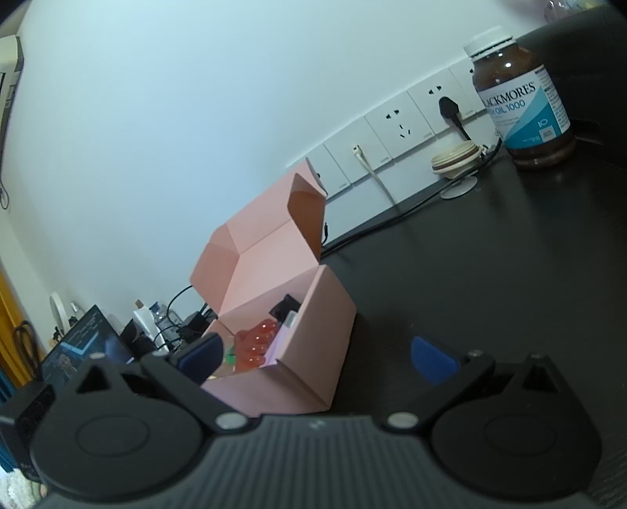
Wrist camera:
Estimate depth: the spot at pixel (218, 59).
43.1 cm
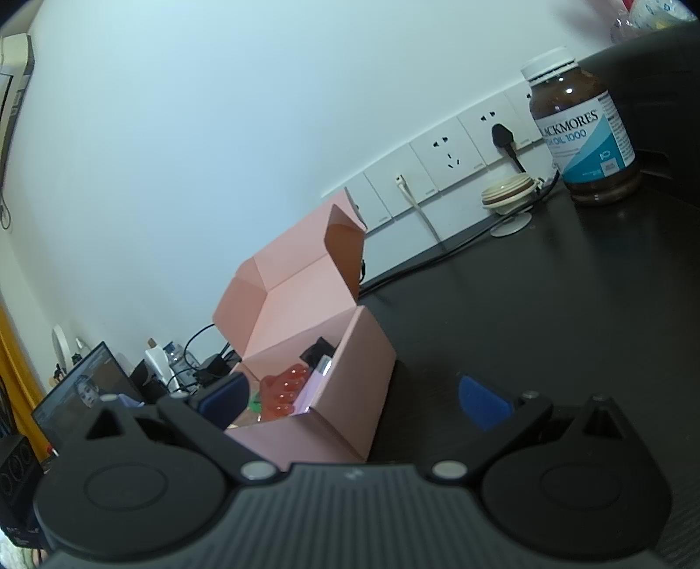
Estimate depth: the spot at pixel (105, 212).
66.3 cm
